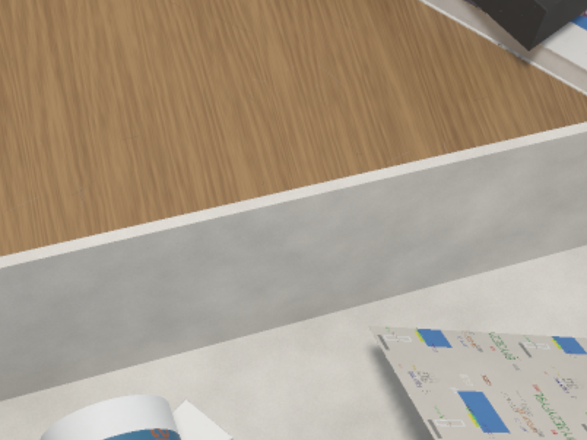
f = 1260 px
- How far does the surface at column 285, row 164 sit from the surface at column 415, row 142?
- Approximately 7.3 cm
- Give me the range from the camera to the surface at column 285, row 164.
- Approximately 65.6 cm
- What's the length of the vector from the surface at column 541, row 306 to the surface at column 162, row 170?
- Approximately 20.3 cm
- In this picture, how far from the camera is the surface at column 463, row 325?
- Approximately 61.5 cm
- What's the camera's distance to the surface at column 541, row 306?
- Approximately 62.6 cm
- Report the depth value at the surface at column 162, row 170.
- Approximately 64.5 cm
